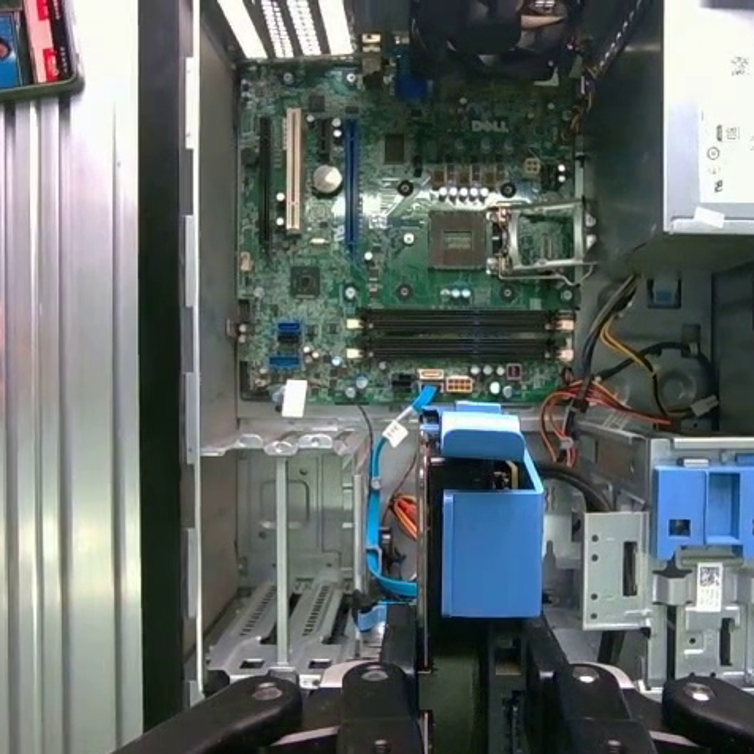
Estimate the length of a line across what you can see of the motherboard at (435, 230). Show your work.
Actual size ≈ 24.6 cm
Edges: (238, 230), (585, 230)
Size in pixels = 585 − 238 = 347 px
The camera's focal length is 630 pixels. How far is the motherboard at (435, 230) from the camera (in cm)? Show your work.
Distance = focal length × actual size / size in pixels = 630 × 24.6 / 347 = 44.7 cm
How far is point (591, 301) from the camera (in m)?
0.470
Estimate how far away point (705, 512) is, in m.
0.307
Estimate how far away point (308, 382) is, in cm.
45.3
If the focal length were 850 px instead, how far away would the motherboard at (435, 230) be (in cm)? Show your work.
Distance = focal length × actual size / size in pixels = 850 × 24.6 / 347 = 60.3 cm
